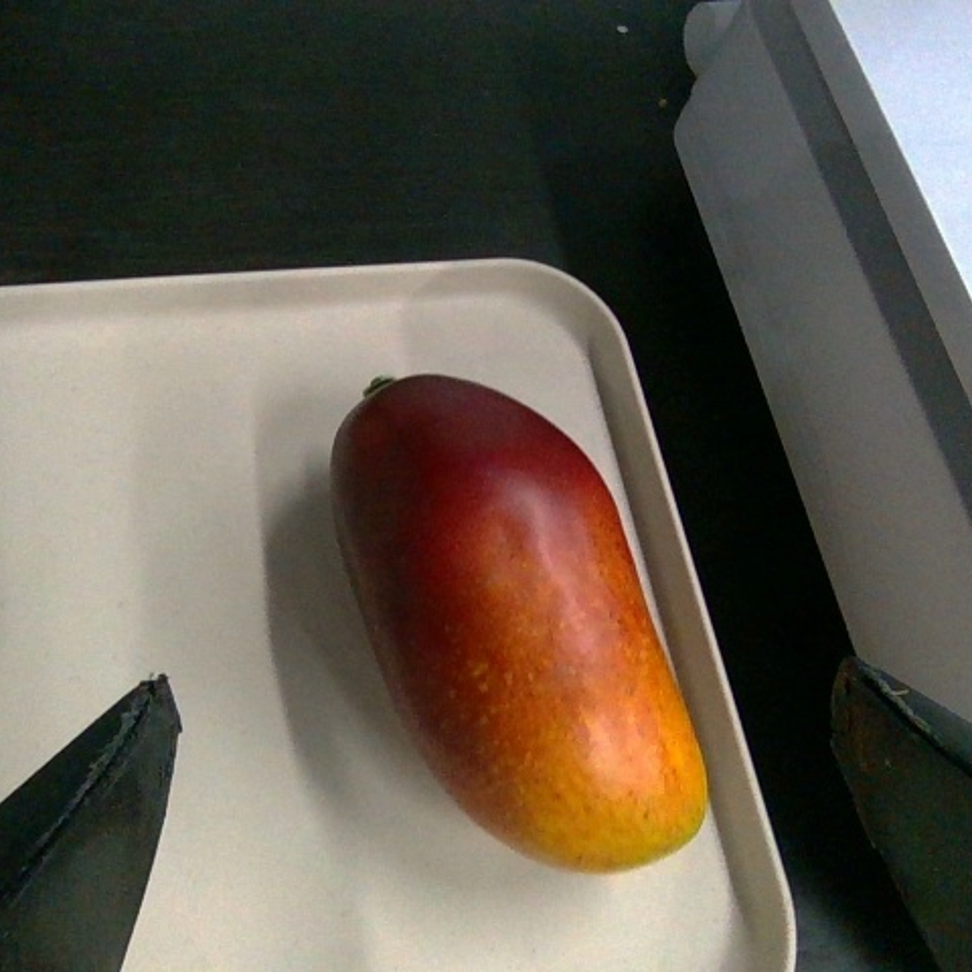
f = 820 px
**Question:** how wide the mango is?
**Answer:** Roughly 0.055 m.

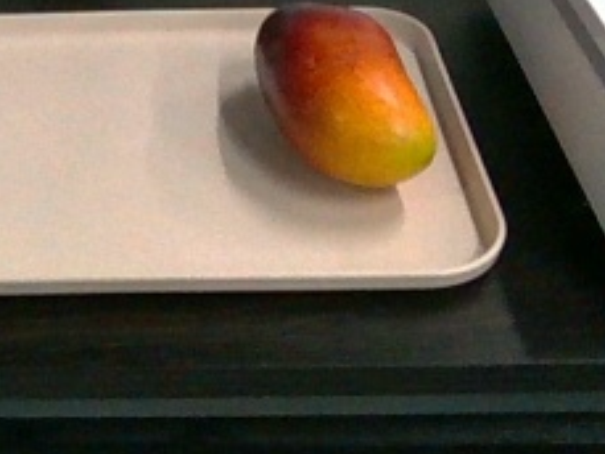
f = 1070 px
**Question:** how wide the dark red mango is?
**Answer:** Roughly 0.061 m.

